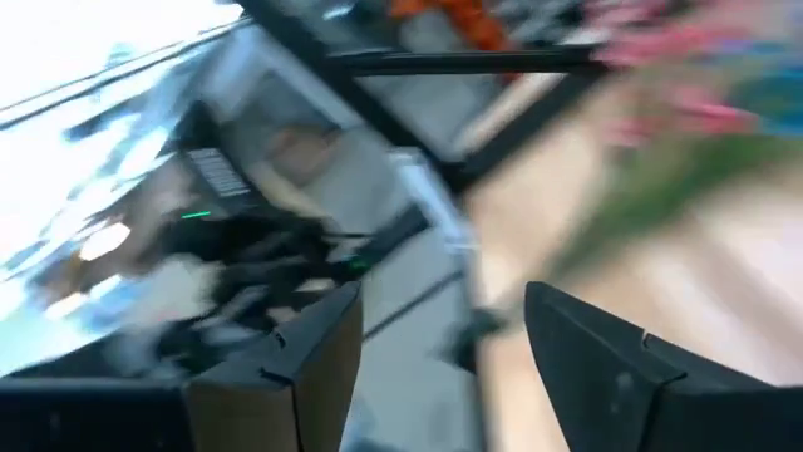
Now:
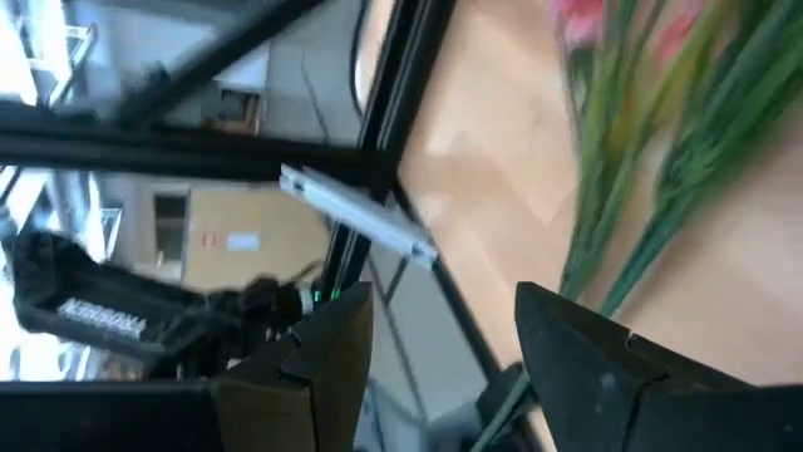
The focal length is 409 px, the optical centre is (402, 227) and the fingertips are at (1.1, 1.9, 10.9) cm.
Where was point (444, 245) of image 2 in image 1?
[486, 246]
